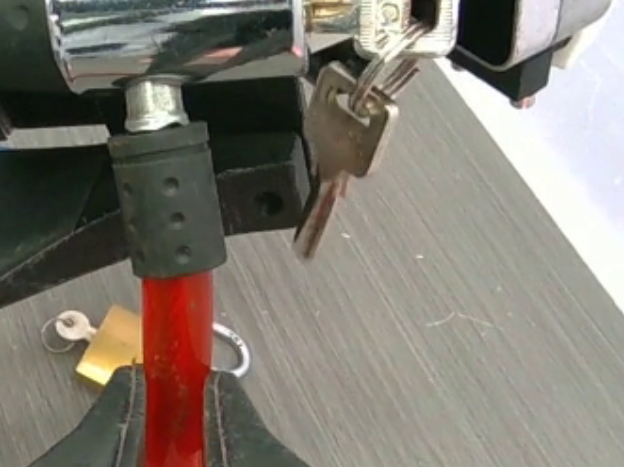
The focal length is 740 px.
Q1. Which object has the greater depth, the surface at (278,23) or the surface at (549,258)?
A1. The surface at (549,258)

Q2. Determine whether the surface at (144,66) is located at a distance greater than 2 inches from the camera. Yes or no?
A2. Yes

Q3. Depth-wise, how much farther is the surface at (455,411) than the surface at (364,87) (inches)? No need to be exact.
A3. Approximately 13 inches

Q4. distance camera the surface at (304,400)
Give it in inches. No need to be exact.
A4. Approximately 16 inches

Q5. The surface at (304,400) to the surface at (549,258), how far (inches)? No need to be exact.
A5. Approximately 11 inches

